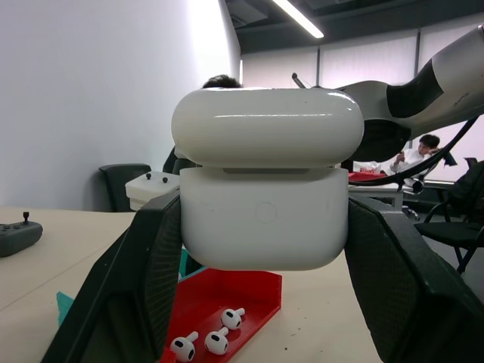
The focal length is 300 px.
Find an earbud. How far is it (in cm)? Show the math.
Location: (182, 347)
Opposite edges: (171, 343), (194, 347)
Span in pixels = sqrt((194 - 171)**2 + (347 - 343)**2) = 23 px
Real span ~ 1.8 cm
Depth = focal length * real span / span in pixels = 300 * 1.8 / 23 = 23.5 cm
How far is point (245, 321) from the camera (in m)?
0.292
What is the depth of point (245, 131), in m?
0.076
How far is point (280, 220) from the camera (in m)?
0.085
